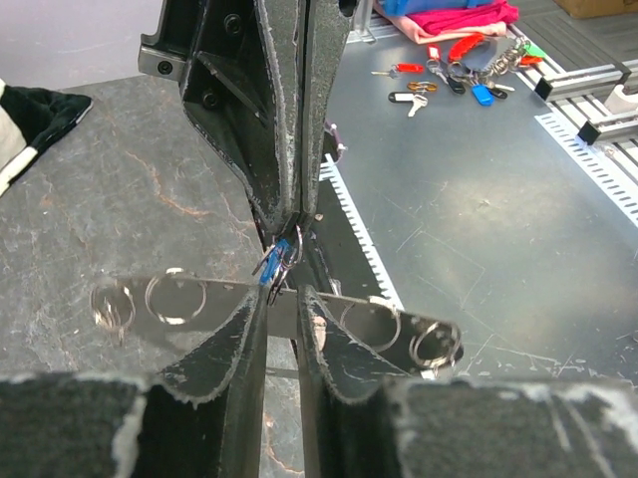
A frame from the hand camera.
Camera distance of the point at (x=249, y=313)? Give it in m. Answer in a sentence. Along the camera's viewing axis, the point at (x=249, y=313) is 0.117 m out.
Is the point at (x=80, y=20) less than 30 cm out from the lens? nope
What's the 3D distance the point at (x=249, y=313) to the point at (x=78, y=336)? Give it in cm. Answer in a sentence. The Euclidean distance from the point at (x=249, y=313) to the point at (x=78, y=336) measures 42.0 cm.
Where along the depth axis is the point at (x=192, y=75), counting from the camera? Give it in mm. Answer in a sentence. The distance from the camera to the point at (x=192, y=75) is 166 mm.
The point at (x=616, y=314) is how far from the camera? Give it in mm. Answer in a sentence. The distance between the lens and the point at (x=616, y=314) is 502 mm.
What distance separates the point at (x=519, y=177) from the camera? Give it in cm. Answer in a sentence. From the viewpoint of this photo, the point at (x=519, y=177) is 62.1 cm away.
